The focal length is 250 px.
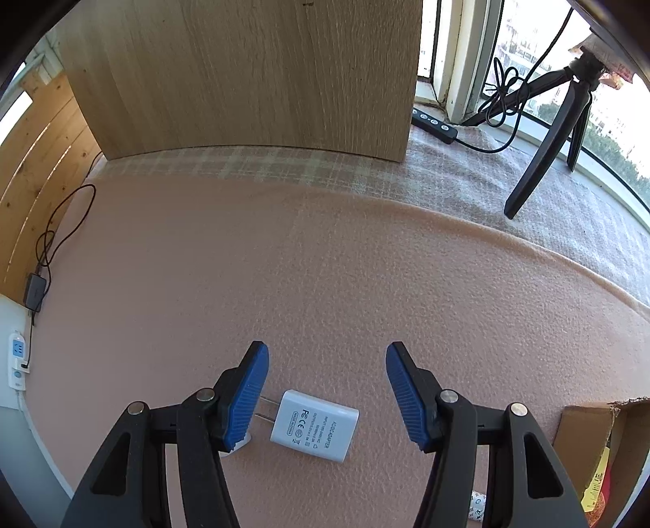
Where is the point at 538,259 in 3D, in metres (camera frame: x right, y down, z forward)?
(0.188, -0.021, 0.163)

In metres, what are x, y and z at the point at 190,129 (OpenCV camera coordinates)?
(-0.169, -0.191, 0.236)

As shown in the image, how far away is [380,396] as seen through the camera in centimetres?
15.1

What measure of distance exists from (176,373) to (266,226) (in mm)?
145

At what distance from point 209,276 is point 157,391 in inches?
4.49

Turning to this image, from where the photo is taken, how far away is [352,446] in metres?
0.142

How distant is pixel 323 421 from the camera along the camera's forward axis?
0.130m

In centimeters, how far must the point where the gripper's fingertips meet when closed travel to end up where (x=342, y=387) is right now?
4.3

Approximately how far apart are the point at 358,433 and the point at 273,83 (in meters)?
0.291

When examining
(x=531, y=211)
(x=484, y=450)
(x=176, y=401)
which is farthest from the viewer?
(x=531, y=211)

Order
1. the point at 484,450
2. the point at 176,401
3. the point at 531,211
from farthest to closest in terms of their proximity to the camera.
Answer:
1. the point at 531,211
2. the point at 176,401
3. the point at 484,450

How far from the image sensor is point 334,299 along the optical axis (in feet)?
0.579

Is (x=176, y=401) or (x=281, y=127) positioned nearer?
(x=176, y=401)

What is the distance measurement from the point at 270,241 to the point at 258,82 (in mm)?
156

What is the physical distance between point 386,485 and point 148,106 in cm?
46.9

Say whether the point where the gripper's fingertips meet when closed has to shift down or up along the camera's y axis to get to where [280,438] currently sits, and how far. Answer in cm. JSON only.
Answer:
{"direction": "down", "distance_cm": 5.7}

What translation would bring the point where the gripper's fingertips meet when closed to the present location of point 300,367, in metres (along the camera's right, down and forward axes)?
(-0.019, 0.021, 0.034)

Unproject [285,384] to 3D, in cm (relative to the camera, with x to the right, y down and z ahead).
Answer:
(-2.8, 6.9, 16.1)

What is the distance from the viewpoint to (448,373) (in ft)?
0.490

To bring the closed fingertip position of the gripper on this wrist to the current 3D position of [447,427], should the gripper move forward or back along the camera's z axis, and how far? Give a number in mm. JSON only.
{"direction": "back", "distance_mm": 67}

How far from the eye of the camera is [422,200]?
0.197m

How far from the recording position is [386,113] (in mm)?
172

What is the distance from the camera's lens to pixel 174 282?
19.8cm

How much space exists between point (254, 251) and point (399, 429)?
0.565 feet

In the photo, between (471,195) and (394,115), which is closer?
(394,115)

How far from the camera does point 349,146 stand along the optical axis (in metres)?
0.215

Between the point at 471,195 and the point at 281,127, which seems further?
the point at 281,127
